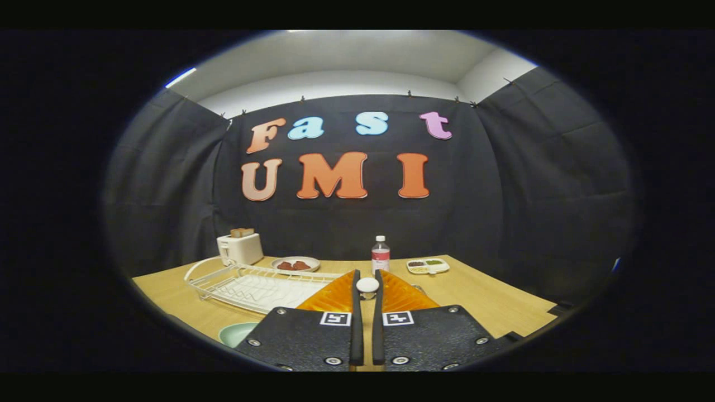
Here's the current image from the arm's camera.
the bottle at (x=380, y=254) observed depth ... 59 cm
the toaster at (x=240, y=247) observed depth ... 61 cm
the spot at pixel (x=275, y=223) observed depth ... 83 cm
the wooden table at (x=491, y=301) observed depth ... 33 cm
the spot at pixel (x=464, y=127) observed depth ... 85 cm
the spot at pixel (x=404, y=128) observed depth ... 86 cm
